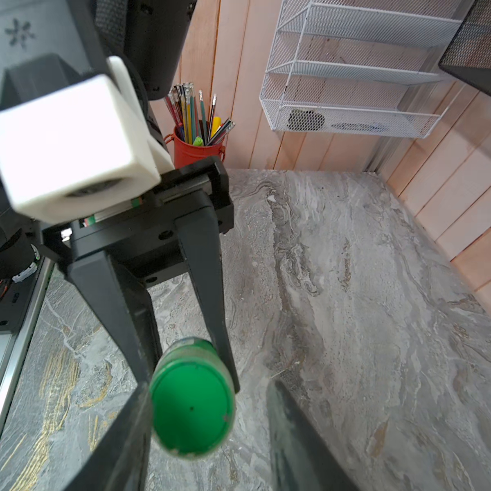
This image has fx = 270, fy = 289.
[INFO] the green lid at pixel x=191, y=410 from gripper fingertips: 0.9 cm
